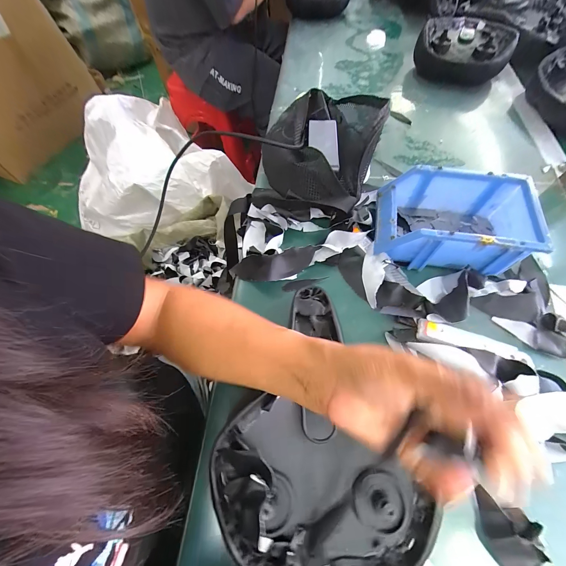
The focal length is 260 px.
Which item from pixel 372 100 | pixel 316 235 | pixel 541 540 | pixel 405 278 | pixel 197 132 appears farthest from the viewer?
pixel 197 132

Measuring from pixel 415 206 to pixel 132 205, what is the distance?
37.28 inches

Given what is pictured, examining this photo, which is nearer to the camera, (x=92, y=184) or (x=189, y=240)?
(x=189, y=240)

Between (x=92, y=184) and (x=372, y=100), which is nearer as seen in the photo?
(x=372, y=100)

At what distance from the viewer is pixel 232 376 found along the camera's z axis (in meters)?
0.231

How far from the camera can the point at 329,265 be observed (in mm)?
367

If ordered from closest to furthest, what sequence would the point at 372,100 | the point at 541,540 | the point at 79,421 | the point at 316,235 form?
the point at 79,421 < the point at 541,540 < the point at 316,235 < the point at 372,100

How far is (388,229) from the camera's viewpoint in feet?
1.121

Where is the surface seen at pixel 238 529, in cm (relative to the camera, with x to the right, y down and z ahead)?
(-3.5, 19.3, 20.3)

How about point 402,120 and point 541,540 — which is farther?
point 402,120

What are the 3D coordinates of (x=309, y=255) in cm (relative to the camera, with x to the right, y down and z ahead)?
(3.7, -3.8, 35.4)

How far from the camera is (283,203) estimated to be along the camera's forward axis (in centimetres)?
39.3

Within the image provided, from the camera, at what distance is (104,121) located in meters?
0.930

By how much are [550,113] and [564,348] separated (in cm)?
49.8

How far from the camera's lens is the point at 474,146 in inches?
20.35

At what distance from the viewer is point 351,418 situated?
17.6 centimetres

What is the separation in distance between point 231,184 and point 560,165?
2.795 feet

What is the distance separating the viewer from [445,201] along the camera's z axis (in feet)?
1.266

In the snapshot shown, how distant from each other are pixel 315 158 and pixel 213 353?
30.0cm

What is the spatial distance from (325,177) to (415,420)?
318mm

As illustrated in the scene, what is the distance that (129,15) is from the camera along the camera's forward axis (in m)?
1.733

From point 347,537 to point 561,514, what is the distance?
0.212 meters

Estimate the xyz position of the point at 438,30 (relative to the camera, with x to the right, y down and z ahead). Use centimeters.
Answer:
(36.6, -59.4, 60.2)
